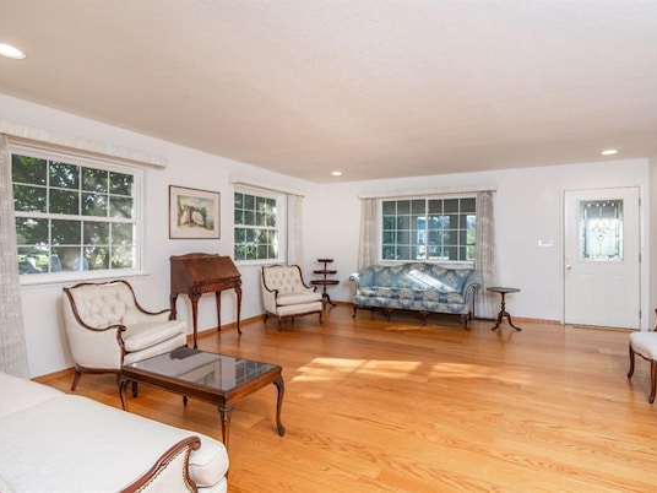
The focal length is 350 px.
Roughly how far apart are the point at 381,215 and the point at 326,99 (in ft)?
13.1

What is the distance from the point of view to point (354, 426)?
2401 millimetres

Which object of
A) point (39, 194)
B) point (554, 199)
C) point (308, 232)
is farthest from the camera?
point (308, 232)

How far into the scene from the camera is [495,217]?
5.62m

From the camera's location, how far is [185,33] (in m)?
2.07

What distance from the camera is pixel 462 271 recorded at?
5.56 meters

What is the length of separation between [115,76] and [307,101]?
1397 mm

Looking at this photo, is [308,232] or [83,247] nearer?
[83,247]

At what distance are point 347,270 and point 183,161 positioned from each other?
3622 millimetres

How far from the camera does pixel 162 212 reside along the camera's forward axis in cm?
441

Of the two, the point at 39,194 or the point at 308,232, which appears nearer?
the point at 39,194

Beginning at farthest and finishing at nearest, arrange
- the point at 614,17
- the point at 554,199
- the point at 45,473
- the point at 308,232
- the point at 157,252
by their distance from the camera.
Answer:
1. the point at 308,232
2. the point at 554,199
3. the point at 157,252
4. the point at 614,17
5. the point at 45,473

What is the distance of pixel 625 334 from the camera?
458cm

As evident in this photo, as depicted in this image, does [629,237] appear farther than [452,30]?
Yes

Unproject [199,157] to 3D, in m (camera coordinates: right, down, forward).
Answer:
(-1.71, -1.19, 4.84)

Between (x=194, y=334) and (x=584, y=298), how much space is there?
5.44 m

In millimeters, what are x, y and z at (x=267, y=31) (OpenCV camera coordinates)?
(-336, -1214, 2018)

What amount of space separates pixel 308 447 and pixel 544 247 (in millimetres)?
4818

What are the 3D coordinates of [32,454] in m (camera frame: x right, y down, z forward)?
(-1.09, 0.77, 1.37)

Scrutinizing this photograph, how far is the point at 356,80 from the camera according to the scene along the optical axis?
2.57 metres

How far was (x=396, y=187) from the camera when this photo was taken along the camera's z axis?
6.45 m

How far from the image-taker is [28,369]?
3.12m

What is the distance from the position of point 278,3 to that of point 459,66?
1.26 metres
